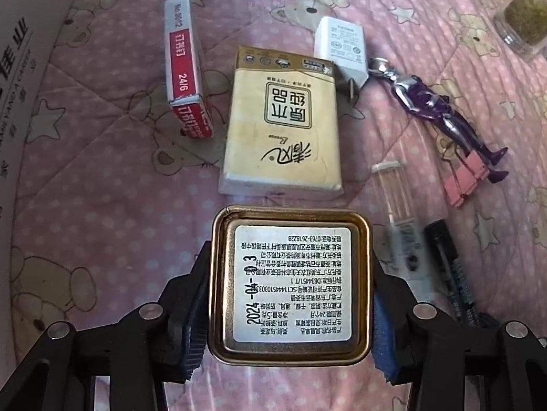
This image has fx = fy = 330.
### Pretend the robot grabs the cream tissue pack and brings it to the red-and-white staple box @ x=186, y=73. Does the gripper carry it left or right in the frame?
left

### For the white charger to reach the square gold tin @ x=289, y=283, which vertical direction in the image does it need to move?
down

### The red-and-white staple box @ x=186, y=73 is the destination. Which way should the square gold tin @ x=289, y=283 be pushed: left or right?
left

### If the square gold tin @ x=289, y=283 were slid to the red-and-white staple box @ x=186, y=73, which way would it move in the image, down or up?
up

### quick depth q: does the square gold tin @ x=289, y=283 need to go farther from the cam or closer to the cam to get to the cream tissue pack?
farther

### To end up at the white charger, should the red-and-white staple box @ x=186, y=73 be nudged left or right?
right

